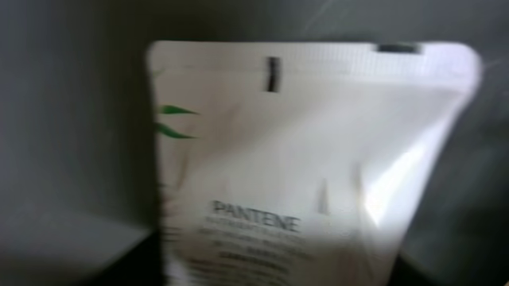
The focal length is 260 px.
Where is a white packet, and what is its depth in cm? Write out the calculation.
Position in the image: (296, 163)
Edges: (159, 163), (433, 163)
Apparent size = 433 - 159 = 274 px
True size: about 8.8 cm
Distance = focal length * true size / apparent size = 260 * 8.8 / 274 = 8.4 cm
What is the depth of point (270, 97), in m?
0.076
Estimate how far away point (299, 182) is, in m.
0.076
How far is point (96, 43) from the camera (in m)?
0.077
